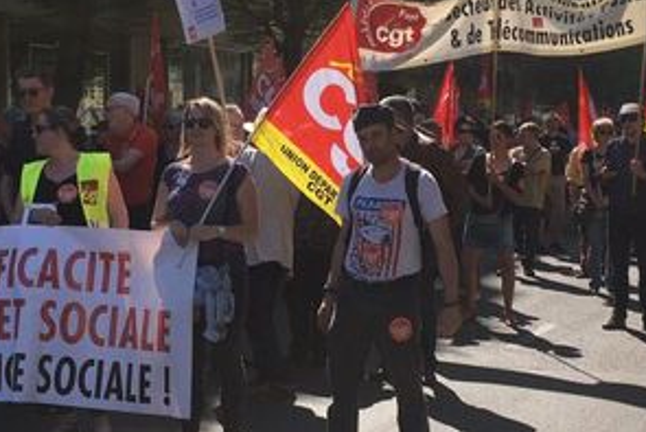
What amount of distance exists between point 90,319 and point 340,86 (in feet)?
6.00

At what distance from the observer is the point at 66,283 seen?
6191 millimetres

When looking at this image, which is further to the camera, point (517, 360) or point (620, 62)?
point (620, 62)

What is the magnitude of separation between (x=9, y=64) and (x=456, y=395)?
16944mm

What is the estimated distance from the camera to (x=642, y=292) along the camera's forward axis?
1082cm

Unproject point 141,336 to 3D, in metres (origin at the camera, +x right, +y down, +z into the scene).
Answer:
(-0.87, 0.58, 6.07)

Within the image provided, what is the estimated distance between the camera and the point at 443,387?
27.3ft

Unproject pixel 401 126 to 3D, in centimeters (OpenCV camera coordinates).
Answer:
(46, -52, 740)

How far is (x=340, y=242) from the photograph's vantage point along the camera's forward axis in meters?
5.83

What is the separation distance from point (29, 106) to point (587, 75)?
149 ft

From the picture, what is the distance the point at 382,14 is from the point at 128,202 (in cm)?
510

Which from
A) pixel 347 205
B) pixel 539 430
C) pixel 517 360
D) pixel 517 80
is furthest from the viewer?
pixel 517 80

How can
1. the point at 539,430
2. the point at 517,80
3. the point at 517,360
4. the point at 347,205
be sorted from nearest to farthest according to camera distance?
the point at 347,205, the point at 539,430, the point at 517,360, the point at 517,80

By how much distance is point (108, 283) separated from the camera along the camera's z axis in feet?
20.2

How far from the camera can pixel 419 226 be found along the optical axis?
5644 millimetres

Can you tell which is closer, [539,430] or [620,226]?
[539,430]

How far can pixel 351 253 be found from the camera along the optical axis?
5700mm

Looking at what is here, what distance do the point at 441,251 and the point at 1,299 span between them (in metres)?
2.24

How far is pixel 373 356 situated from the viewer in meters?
9.16

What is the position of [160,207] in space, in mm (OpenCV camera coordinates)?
(-798, -43, 6225)

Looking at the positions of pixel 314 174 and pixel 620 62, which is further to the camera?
pixel 620 62

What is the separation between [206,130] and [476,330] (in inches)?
210

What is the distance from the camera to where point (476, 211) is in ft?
35.1
